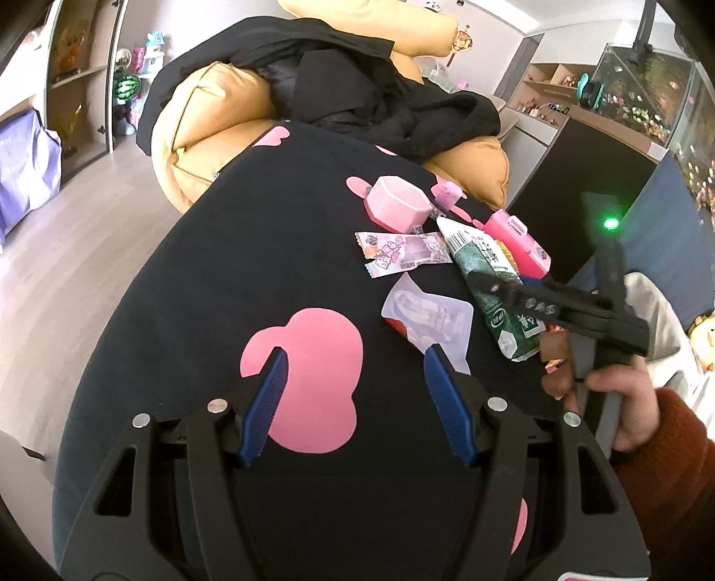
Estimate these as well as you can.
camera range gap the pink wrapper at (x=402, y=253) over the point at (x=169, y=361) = 4.8 in.
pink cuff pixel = Pink cuff not visible.
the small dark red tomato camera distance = Not found.
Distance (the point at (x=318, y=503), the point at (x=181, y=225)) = 7.5 in.
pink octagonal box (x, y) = (x=396, y=201)
